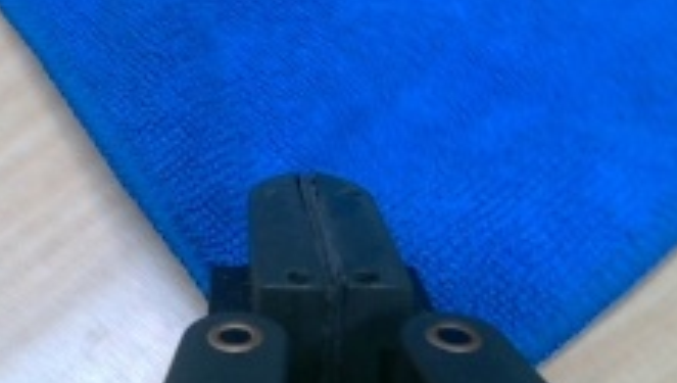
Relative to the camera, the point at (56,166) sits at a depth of 0.12 m.
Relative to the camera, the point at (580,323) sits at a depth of 0.11 m.
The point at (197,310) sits 0.12 m from the camera.
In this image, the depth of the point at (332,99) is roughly 0.14 m.
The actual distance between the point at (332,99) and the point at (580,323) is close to 0.06 m.
